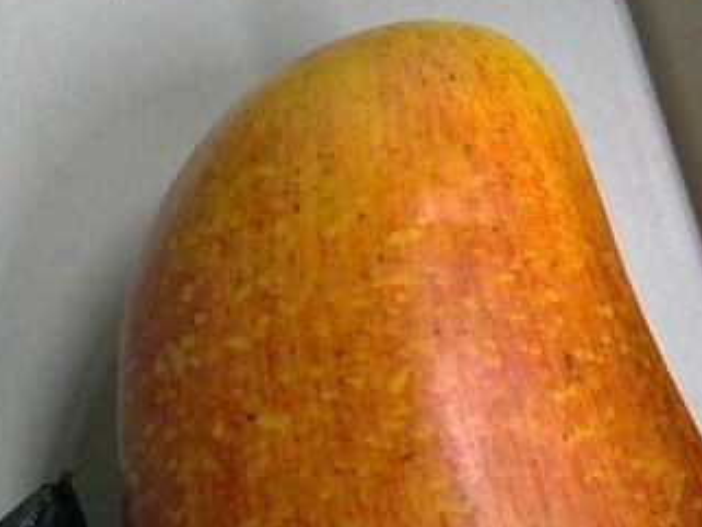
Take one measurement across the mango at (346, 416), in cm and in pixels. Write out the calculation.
Real size ≈ 5.4 cm
Opposite edges: (123, 416), (689, 416)
Apparent size = 689 - 123 = 566 px
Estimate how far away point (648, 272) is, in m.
0.133
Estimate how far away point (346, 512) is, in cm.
6.9
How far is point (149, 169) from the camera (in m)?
0.133
